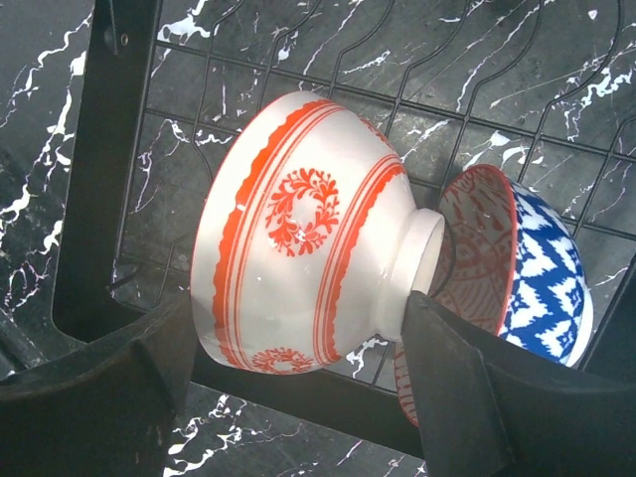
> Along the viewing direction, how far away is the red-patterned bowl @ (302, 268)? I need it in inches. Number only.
5.0
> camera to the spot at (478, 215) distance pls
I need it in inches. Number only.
8.8
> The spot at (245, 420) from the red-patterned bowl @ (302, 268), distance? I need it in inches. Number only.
8.6
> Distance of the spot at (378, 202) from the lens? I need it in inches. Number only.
5.3
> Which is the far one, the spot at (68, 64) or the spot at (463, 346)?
spot at (68, 64)
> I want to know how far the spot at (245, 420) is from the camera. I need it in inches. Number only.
12.0
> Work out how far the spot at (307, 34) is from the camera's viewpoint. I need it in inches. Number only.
9.7
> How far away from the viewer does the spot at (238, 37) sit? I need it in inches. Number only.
9.9
